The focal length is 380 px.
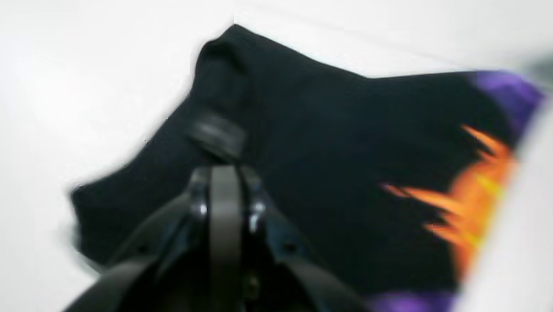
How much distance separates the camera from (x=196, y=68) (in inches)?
12.15

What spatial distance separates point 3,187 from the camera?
9.86 inches

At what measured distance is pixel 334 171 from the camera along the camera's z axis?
0.828 ft

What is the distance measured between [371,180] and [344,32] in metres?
0.146

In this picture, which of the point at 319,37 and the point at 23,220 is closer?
the point at 23,220

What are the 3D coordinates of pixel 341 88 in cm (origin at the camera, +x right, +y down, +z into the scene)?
(4.6, -4.9, 29.3)

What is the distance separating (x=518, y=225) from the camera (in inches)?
9.19

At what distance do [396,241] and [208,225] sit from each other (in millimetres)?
160

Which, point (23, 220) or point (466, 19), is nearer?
point (23, 220)

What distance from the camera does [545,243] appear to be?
22.7 cm

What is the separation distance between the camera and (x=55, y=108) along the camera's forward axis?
0.977 feet

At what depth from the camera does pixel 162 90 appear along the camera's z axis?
0.303m

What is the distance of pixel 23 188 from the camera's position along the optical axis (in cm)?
25.0

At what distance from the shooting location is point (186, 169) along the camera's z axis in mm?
254

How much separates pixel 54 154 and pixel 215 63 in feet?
0.477

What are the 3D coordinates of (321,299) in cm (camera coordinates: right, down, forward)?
(0.8, 2.7, 7.0)

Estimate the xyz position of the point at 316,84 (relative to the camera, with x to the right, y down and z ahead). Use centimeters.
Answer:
(2.8, -5.3, 29.6)

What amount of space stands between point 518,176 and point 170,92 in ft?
0.808

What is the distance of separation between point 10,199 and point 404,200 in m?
0.270

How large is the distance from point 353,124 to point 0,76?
0.316 m
